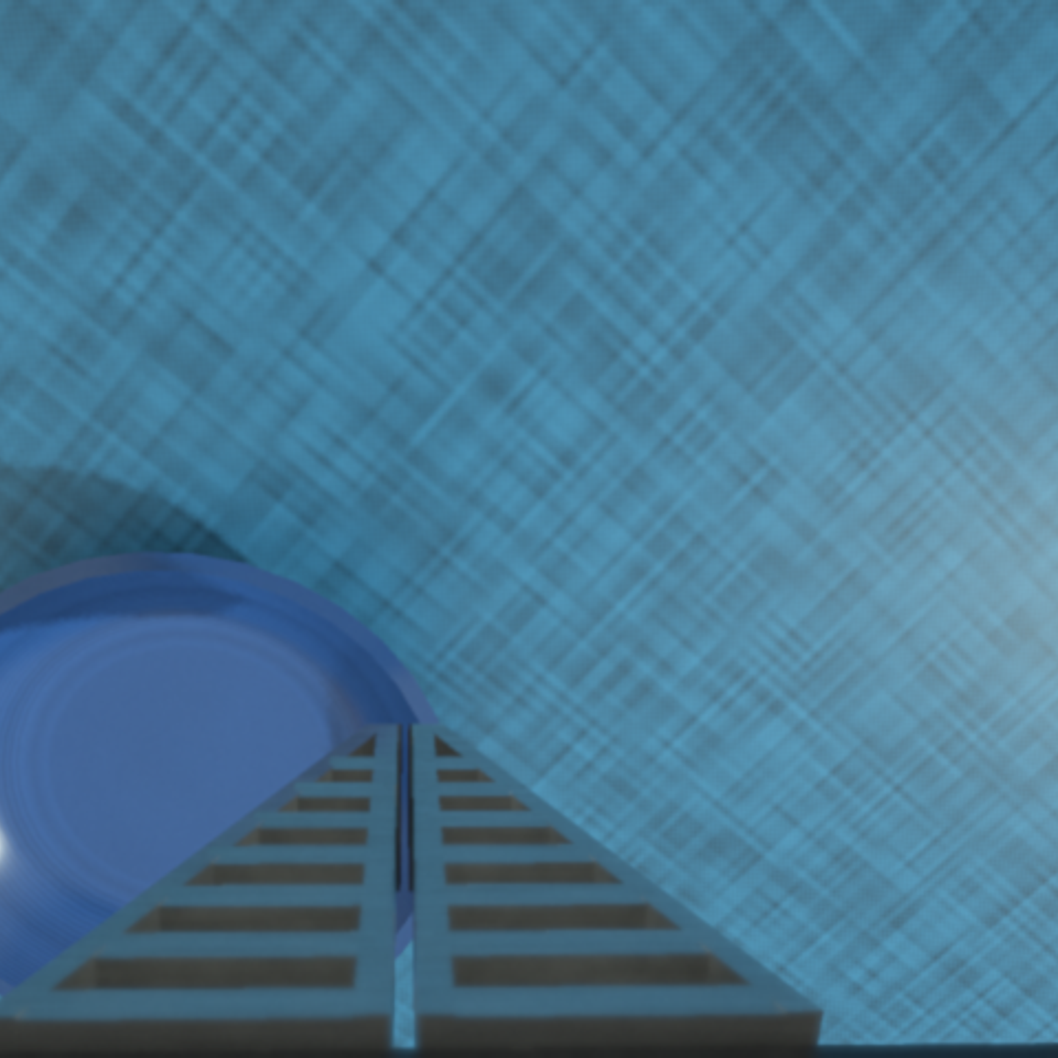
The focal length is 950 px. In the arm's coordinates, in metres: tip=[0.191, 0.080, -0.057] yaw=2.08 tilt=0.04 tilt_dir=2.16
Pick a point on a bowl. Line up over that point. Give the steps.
Bowl: pixel (113, 743)
Going straight down, the gripper lands at: (401, 694)
Error right in the image: about -0.051 m
Error up in the image: about -0.016 m
Image right, in the arm's axes = (cos(yaw), sin(yaw)) = (cos(2.08), sin(2.08)) = (-0.487, 0.873)
Image up, in the arm's axes = (-sin(yaw), cos(yaw)) = (-0.873, -0.487)
Move = error right * image right + error up * image up = -0.051 * (-0.487, 0.873) + (-0.016) * (-0.873, -0.487) = (0.039, -0.037) m
New position = tip + move = (0.191, 0.080) + (0.039, -0.037) = (0.230, 0.043) m
Length of the move = sqrt(0.039^2 + (-0.037)^2) = 0.054 m
Lined up before the move (within 0.02 m)? 0.054 >= 0.02, so no
